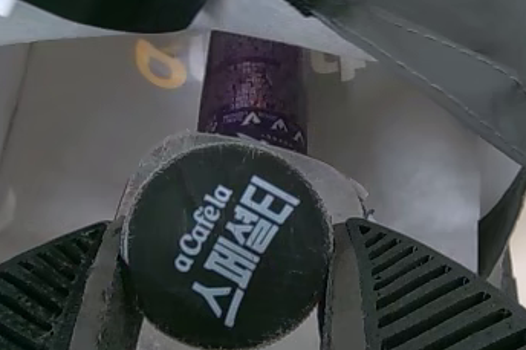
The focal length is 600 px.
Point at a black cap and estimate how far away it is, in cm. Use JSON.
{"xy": [230, 240], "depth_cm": 10.6}
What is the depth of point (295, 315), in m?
0.109
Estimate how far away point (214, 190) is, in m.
0.106
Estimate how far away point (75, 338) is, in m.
0.085
